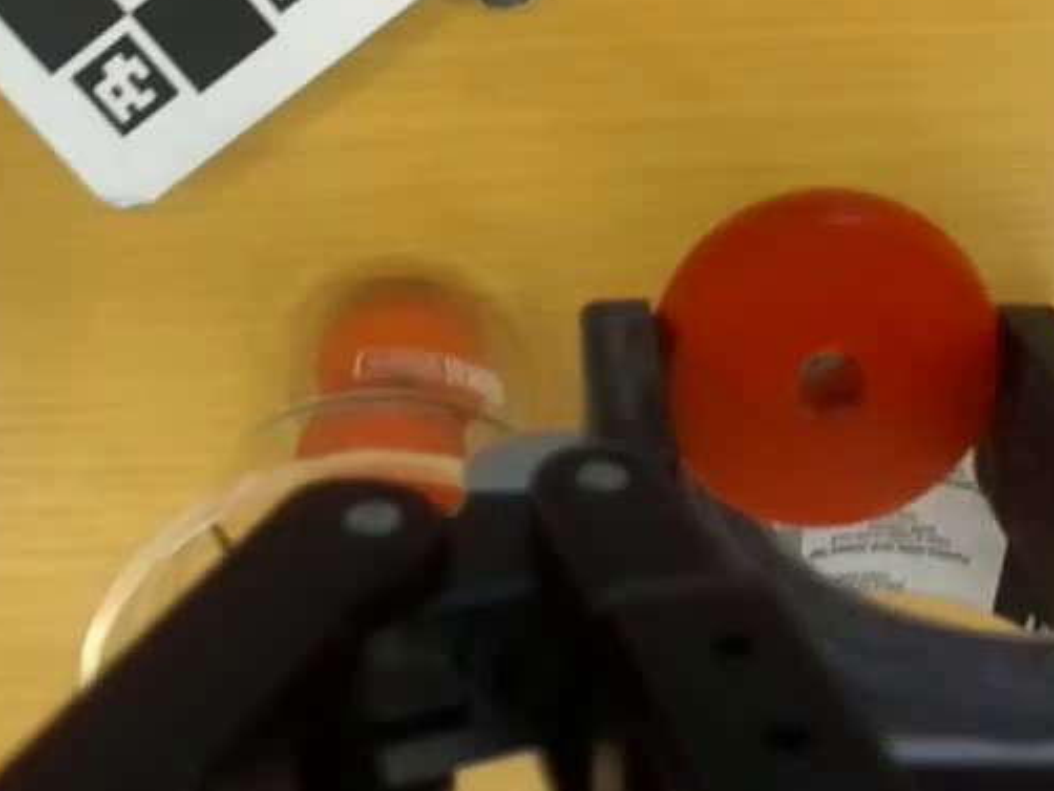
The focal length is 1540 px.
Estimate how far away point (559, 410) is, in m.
0.346
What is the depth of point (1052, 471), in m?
0.147
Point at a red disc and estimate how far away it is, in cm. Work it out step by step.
Pixel: (826, 303)
Edge pixels: (815, 191), (851, 521)
Span in pixels = √((851 − 815)² + (521 − 191)²) = 332 px
Real span ≈ 3.8 cm
Distance = focal length × real span / span in pixels = 1540 × 3.8 / 332 = 17.6 cm
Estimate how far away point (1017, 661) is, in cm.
24.6
